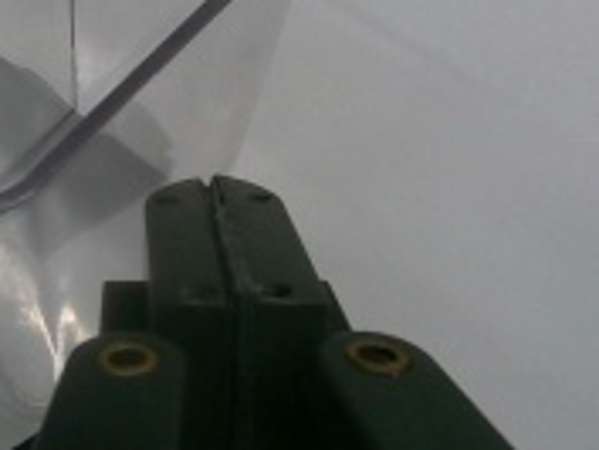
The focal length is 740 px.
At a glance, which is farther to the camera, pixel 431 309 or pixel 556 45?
pixel 556 45

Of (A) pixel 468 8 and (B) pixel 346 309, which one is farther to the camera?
(A) pixel 468 8

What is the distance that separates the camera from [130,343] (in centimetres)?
7.1

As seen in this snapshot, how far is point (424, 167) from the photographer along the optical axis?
17.8 centimetres

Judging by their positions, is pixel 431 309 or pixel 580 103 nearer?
pixel 431 309

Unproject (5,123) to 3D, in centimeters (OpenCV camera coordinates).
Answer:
(-6.5, -2.3, 15.5)

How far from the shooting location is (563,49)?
0.671ft

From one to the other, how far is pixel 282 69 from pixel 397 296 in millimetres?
61

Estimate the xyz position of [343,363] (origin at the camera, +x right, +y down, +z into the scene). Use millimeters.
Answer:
(4, 13, 73)

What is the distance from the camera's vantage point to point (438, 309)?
0.533ft

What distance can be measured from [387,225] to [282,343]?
0.304 ft

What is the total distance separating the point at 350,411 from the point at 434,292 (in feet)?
0.327

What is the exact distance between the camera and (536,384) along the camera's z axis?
161 mm

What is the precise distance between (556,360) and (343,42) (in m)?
0.087

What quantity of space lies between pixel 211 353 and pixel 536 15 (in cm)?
16.3

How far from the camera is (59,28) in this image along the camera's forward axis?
170 mm

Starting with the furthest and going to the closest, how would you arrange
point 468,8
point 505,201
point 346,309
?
point 468,8, point 505,201, point 346,309

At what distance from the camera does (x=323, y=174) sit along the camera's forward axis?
0.170 meters

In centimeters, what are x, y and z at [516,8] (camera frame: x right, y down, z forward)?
(5.6, -5.7, 20.8)

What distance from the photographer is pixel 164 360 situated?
0.230ft

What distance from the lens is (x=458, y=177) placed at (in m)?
0.179

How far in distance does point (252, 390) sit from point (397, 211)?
98 mm

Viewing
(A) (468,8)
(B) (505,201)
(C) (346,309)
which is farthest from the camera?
(A) (468,8)
